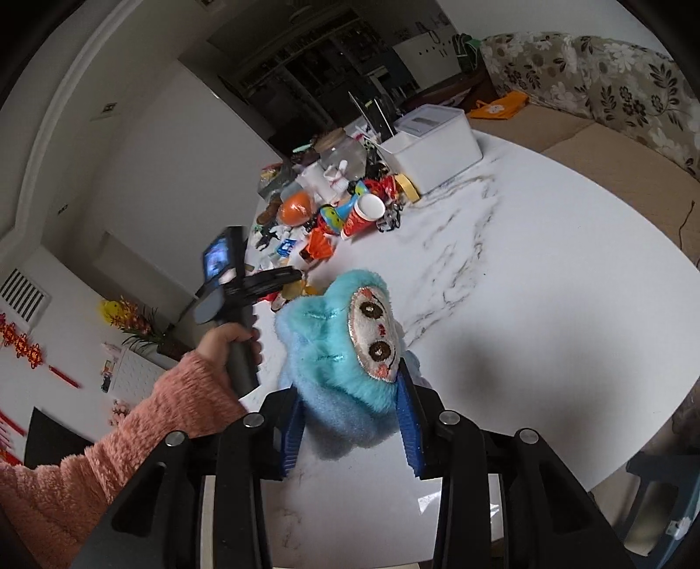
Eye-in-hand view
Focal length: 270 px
Give a pixel on a blue plush toy, and its distance along the optical axis in centimetres.
Answer:
346,350, 10.7cm
What distance separates point 230,217 from the camera? Tell me briefly.
Answer:
The distance from the camera to point 230,217 is 310.7cm.
Can the camera see the counter right now? Reply YES or NO.
Answer:
YES
At what distance from the camera does the white bin appear? Tell me briefly.
Answer:
The estimated depth of the white bin from the camera is 39.5cm.
how much behind point 508,152 is point 242,116
Tell me briefly.
Answer:
The difference in camera distance, point 242,116 minus point 508,152, is 206.4cm.
